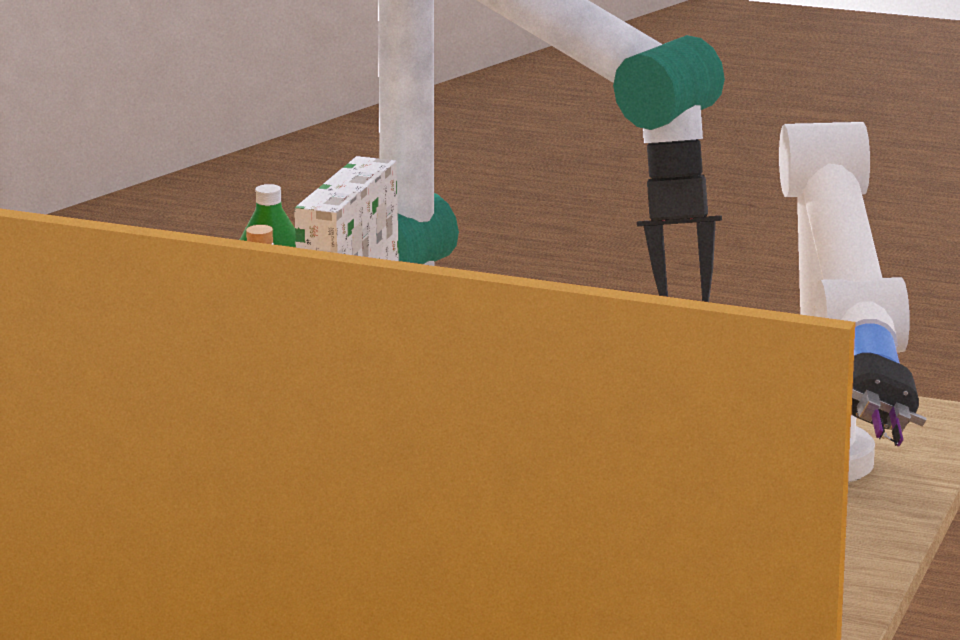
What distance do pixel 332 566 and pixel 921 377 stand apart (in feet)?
8.985

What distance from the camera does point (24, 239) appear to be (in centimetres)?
286.9

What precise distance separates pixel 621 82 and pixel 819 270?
12.78 inches

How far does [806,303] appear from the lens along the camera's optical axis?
329.1 centimetres

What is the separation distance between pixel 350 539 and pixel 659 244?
2.253ft

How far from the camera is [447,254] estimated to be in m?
3.654

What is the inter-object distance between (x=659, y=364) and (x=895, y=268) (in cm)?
337.8

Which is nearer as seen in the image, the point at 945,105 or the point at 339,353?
the point at 339,353

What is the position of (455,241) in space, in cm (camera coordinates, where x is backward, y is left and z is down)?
(-364.3, 3.2, -10.2)

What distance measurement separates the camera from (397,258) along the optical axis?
3.447 metres

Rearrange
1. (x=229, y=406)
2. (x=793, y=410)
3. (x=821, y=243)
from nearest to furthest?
(x=793, y=410), (x=229, y=406), (x=821, y=243)

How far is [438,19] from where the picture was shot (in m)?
7.117

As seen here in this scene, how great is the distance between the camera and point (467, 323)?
271.5 cm

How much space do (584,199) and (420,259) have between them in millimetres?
2795

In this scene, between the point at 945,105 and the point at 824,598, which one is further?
the point at 945,105

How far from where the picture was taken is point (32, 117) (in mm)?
6209

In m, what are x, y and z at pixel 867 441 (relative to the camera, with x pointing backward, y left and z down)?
(-3.334, -0.461, 0.144)

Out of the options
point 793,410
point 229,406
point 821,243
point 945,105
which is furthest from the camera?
point 945,105

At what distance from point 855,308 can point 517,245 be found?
2969 mm

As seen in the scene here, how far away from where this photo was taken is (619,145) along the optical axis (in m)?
6.714

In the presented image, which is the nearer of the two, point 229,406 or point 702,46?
point 229,406

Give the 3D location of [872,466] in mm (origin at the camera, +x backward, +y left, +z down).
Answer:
(-3334, -467, 174)

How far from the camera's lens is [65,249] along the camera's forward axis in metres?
2.855
